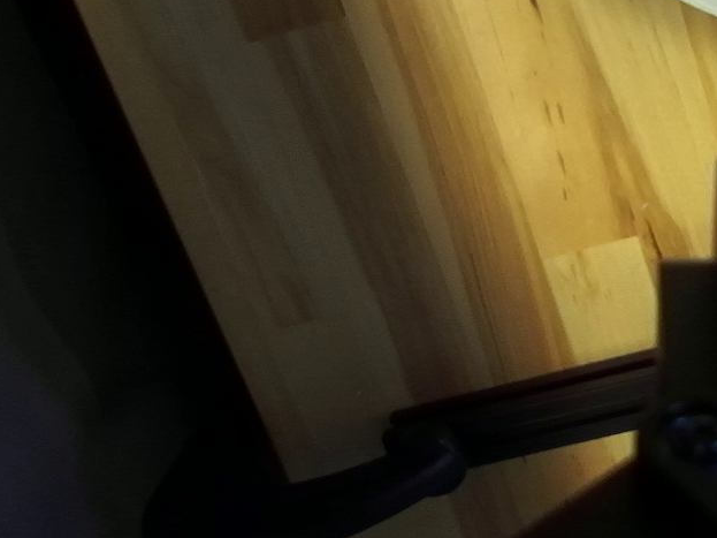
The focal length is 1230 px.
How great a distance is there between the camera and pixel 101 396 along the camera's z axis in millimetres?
510

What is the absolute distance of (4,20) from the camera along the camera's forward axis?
0.513 metres

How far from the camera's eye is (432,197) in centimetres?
42.0

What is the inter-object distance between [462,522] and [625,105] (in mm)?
175

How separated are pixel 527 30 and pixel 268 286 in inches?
5.14

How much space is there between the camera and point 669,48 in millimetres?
381

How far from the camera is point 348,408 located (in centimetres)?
46.1

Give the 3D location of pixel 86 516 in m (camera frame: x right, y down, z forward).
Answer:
(-0.095, 0.089, 0.483)

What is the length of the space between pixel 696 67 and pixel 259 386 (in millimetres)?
195

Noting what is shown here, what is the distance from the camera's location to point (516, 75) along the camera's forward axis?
39.7 centimetres

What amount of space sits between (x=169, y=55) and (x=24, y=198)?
0.373 ft

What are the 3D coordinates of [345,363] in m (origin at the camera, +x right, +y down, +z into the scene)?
(-0.003, 0.034, 0.453)

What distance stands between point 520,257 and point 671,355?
305 millimetres

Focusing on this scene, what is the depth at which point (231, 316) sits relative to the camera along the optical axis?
0.454 m

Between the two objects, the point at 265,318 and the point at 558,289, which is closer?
the point at 558,289

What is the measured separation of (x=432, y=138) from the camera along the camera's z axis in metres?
0.412

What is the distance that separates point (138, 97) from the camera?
429mm

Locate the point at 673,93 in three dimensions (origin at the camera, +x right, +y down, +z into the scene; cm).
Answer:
(10.2, -5.7, 38.7)

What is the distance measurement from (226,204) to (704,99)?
0.548 ft
